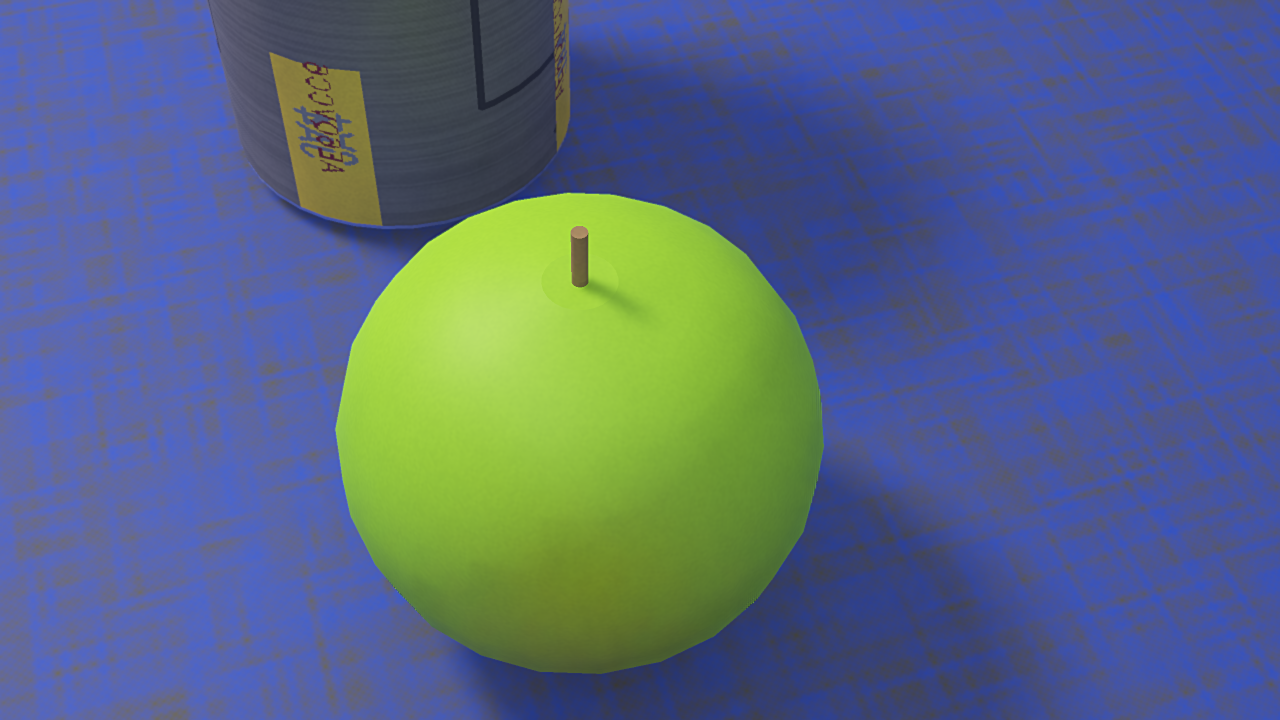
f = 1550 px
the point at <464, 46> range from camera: 29.6 cm.
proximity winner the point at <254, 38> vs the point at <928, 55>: The point at <254, 38>.
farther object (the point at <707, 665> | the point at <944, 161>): The point at <944, 161>.
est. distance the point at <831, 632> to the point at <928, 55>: 16.2 cm.
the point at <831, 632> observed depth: 27.3 cm.
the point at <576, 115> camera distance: 35.7 cm.
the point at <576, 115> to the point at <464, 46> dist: 6.4 cm.
